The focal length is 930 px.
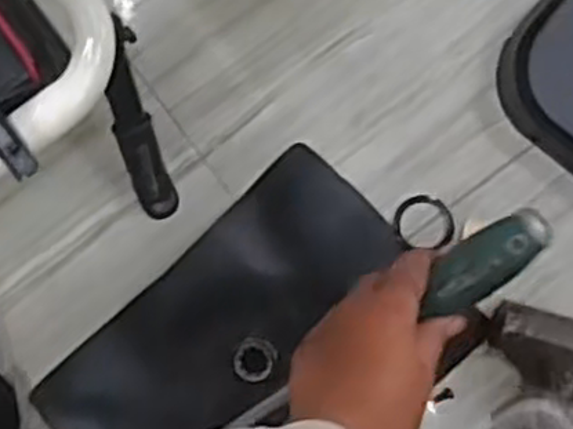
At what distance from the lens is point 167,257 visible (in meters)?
0.713

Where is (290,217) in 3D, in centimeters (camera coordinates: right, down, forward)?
(0.2, 0.2, 71.4)

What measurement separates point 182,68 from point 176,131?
0.049 metres

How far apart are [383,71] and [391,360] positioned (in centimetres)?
26.8

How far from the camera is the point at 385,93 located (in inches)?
28.08

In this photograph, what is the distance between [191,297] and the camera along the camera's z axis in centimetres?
71.4

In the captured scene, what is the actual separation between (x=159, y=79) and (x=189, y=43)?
0.036 meters

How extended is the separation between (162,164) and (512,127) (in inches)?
10.39

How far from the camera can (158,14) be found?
699 millimetres

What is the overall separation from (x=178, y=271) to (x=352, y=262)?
0.131 meters

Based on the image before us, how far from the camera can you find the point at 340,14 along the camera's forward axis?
712mm

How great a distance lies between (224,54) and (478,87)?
0.193m

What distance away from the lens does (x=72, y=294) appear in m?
0.712

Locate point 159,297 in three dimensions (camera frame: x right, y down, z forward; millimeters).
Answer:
(-98, 63, 714)

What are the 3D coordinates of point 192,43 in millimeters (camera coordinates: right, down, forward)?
(-72, -132, 706)

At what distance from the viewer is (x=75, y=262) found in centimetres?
71.5

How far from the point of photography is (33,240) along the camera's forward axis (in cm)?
71.3

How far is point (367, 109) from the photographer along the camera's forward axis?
714 millimetres
